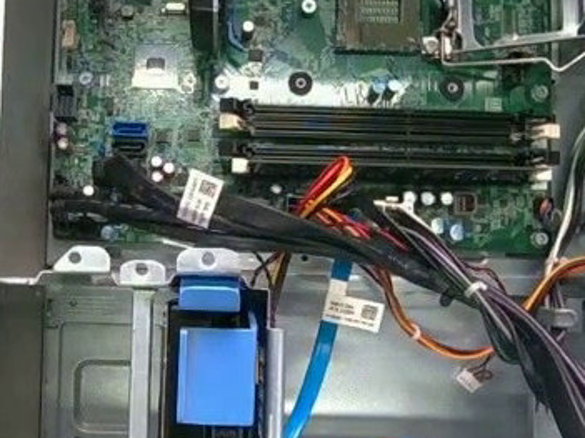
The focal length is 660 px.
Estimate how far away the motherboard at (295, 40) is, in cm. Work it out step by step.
True size ~ 23.4 cm
Endpoints: (60, 29), (541, 53)
Size in the image = sqrt((541 - 60)**2 + (53 - 29)**2) = 482 px
Depth = focal length * true size / size in the image = 660 * 23.4 / 482 = 32.0 cm
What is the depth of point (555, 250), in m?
0.31
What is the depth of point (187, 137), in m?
0.32
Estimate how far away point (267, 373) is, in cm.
18.9
